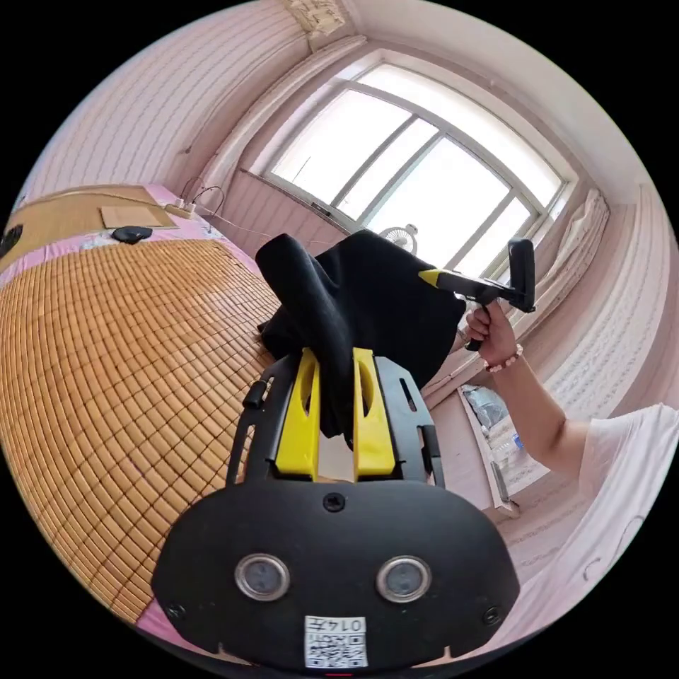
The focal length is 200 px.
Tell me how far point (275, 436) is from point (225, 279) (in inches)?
32.23

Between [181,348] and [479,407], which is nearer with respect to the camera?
[181,348]

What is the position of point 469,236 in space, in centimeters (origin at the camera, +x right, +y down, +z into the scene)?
(103.7, -89.2, 127.2)

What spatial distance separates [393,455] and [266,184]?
6.394 feet

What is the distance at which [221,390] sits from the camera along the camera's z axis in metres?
0.385

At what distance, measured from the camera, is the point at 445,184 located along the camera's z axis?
1.146 metres

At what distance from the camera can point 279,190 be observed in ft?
4.189

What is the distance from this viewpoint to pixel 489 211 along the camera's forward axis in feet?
3.673

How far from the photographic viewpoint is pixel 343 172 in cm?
129.3

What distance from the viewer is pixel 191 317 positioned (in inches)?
18.00

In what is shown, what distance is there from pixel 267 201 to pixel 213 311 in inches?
53.51

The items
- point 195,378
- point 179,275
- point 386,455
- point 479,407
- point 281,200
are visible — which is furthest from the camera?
point 281,200

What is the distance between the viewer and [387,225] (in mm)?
1421

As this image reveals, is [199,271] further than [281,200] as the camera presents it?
No

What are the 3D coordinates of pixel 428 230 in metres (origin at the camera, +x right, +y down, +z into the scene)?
(0.695, -0.925, 1.348)

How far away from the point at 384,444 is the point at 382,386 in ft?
0.100

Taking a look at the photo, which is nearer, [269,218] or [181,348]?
[181,348]

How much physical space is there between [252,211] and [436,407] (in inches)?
85.87

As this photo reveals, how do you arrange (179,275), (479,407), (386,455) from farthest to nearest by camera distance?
(479,407) > (179,275) > (386,455)

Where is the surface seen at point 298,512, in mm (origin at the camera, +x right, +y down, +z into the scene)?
(-12, 45, 42)

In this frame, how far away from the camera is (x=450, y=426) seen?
109.2cm

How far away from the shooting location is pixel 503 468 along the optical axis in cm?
61.6

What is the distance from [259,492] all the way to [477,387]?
146.7 cm
